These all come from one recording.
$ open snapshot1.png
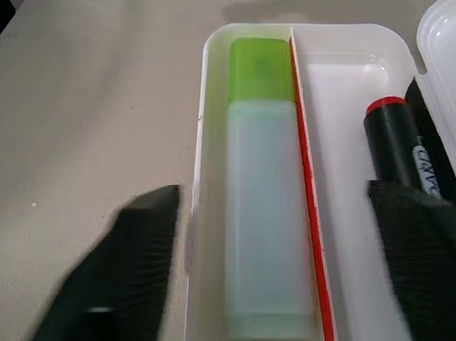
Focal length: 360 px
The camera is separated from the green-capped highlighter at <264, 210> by 4.7in.
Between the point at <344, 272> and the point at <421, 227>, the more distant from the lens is the point at <344, 272>.
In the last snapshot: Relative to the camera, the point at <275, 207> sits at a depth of 4.7in.
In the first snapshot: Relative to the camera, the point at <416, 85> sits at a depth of 5.7in.
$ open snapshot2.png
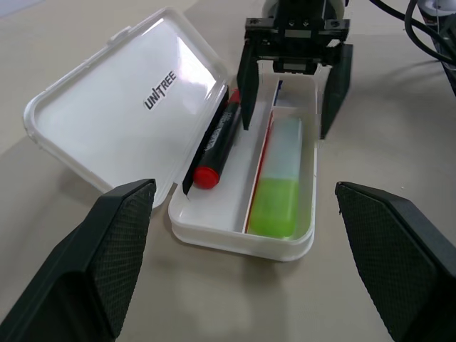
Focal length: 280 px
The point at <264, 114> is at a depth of 10.3in.
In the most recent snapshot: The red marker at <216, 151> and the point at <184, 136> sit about 1.1in from each other.
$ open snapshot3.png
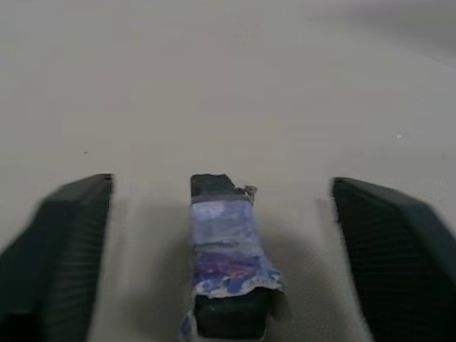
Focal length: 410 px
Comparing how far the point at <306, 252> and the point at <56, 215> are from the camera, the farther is the point at <306, 252>.
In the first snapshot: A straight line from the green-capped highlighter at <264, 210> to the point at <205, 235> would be 0.9in long.
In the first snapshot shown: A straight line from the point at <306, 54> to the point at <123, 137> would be 3.7in long.
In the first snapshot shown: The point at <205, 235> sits 5.0in from the camera.
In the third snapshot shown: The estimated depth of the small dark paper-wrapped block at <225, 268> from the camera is 3.3in.
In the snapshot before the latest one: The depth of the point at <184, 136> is 8.6in.
